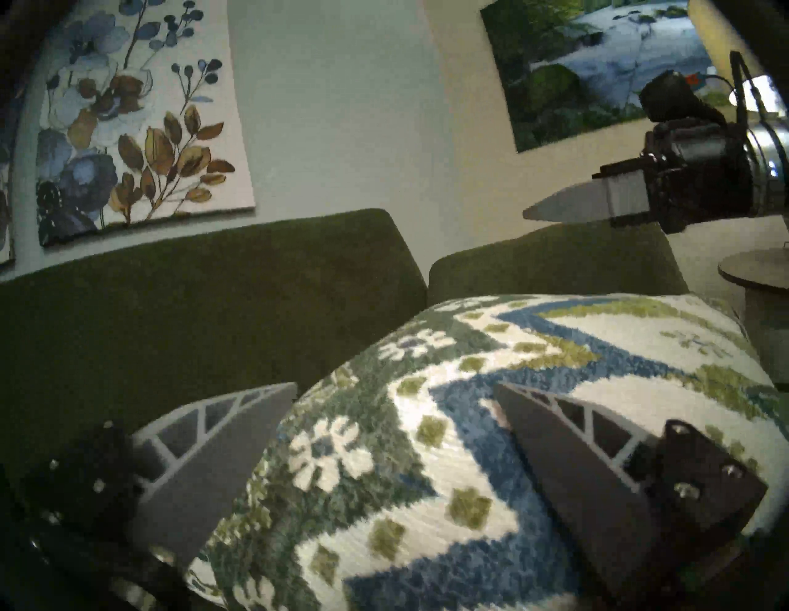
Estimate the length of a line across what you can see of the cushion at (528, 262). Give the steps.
Real span ≈ 45.6 cm
Opposite edges: (432, 266), (673, 256)
Span in pixels = √((673 − 432)² + (266 − 256)²) = 241 px
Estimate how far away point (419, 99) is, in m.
1.43
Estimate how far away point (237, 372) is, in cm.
47.4
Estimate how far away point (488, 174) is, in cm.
157.2
